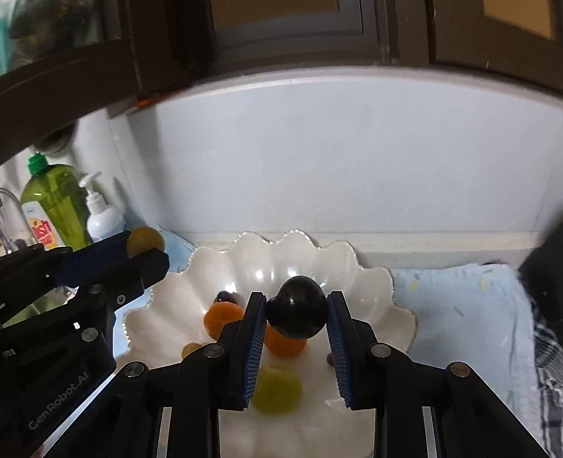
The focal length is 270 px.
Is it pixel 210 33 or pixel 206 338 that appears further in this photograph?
pixel 210 33

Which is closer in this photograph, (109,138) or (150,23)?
(150,23)

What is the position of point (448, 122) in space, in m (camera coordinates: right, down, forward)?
(0.173, -0.111, 0.228)

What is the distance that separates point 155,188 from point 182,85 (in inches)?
5.75

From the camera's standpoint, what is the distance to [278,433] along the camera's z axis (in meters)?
0.191

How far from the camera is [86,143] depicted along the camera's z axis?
322 millimetres

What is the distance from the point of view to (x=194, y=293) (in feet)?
1.045

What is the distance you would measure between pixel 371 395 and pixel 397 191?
0.877 ft

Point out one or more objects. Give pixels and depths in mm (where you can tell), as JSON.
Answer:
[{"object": "tap", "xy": [12, 196]}, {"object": "light blue cloth", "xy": [459, 311], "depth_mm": 257}, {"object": "yellow-green fruit", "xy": [277, 390], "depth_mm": 197}]

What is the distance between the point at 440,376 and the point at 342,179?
0.254 metres

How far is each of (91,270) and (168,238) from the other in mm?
259

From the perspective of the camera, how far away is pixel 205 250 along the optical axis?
331mm

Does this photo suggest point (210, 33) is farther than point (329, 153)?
Yes

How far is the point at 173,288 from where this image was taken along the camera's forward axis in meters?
0.303

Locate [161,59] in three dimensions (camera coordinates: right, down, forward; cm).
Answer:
(-14.9, -20.4, 25.8)

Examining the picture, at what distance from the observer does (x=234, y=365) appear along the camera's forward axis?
7.3cm

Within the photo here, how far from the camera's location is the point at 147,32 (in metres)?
0.225

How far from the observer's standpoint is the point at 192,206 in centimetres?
35.7
